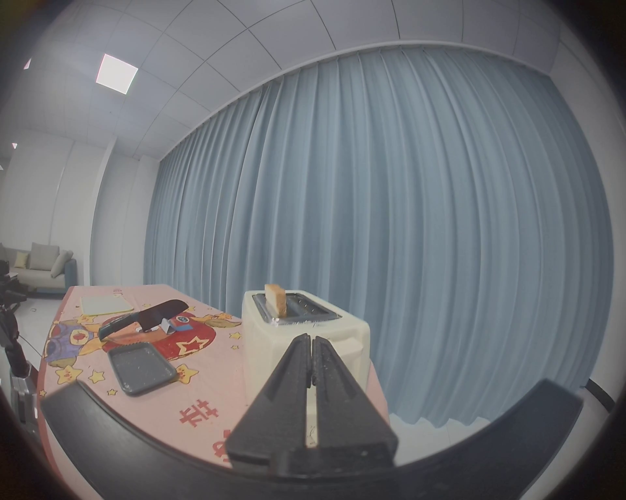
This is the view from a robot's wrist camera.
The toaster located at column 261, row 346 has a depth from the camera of 0.144 m.
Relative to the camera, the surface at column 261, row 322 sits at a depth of 0.170 m.
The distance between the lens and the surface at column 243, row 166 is 1.241 m.
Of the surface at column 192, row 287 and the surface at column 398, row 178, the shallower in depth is the surface at column 398, row 178.
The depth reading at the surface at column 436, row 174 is 0.665 m.
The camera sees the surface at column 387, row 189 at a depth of 0.809 m.
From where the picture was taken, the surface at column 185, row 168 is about 1.921 m away.
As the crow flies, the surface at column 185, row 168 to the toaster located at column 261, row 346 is 2.818 m.
